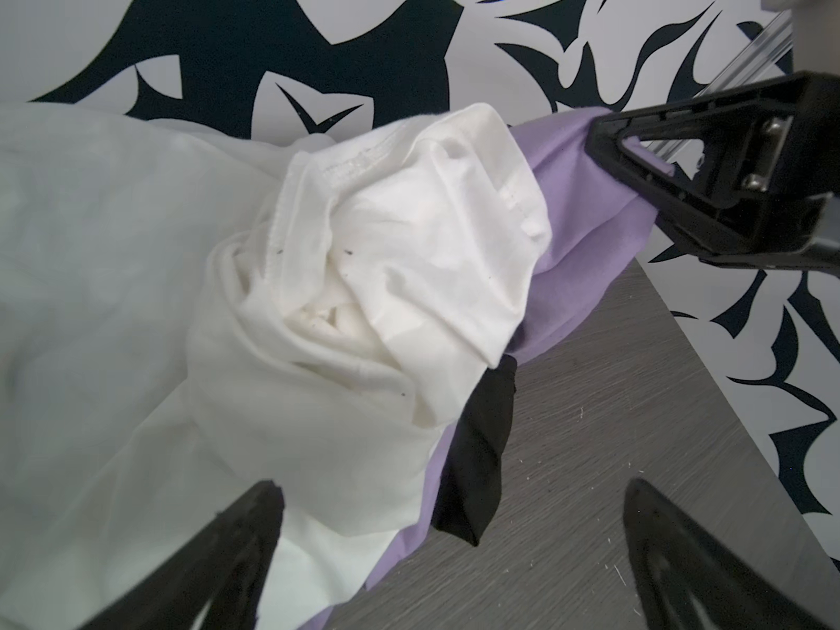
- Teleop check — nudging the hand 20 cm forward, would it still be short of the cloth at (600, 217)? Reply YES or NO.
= NO
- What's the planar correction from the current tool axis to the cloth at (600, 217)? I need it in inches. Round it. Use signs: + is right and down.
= [3, -2]
